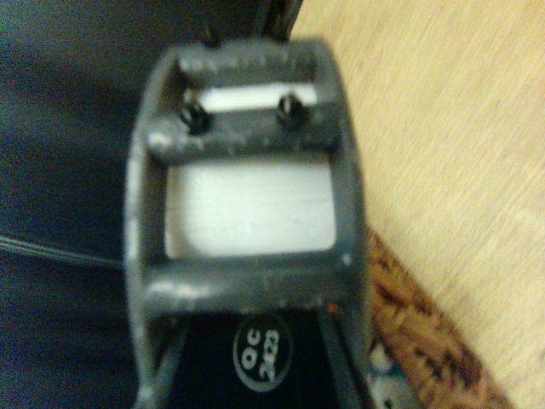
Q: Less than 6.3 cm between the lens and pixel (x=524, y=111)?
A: No
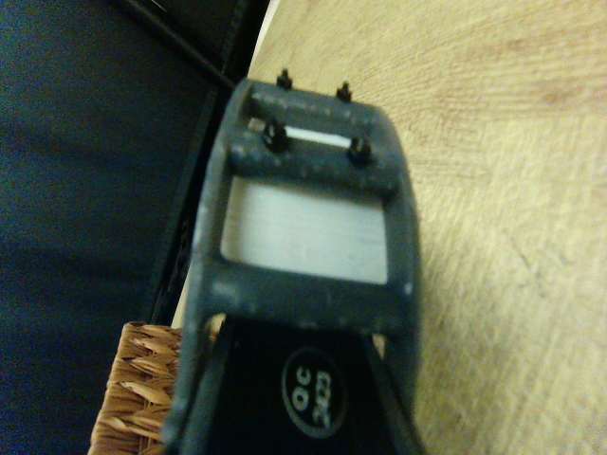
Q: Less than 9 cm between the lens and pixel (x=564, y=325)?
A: Yes
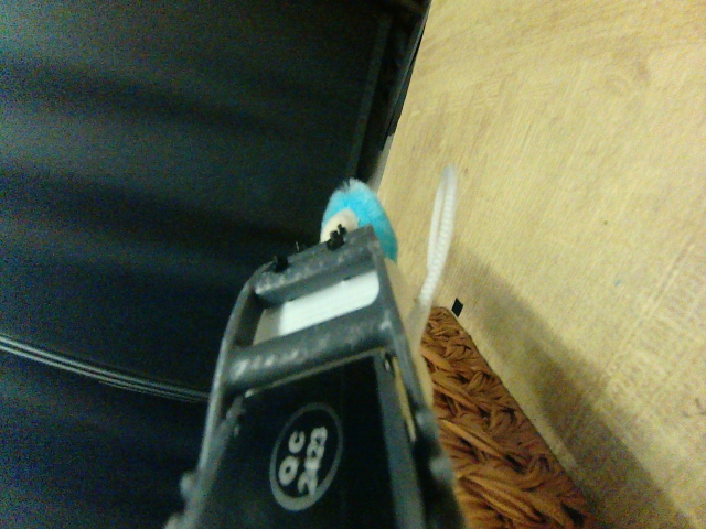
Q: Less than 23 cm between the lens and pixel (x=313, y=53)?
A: No
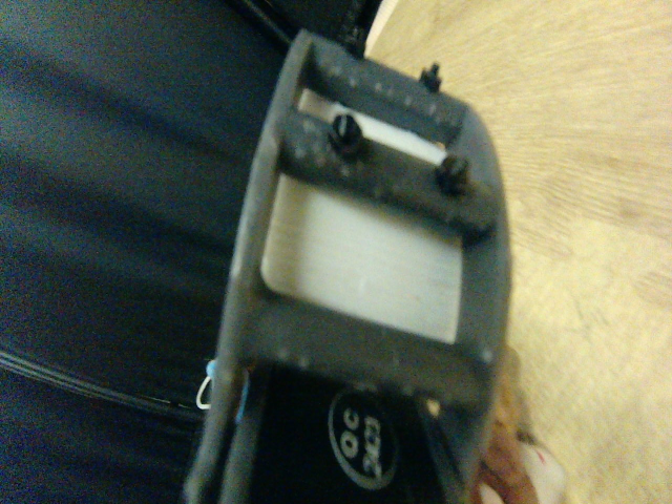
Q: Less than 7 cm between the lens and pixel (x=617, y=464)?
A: No
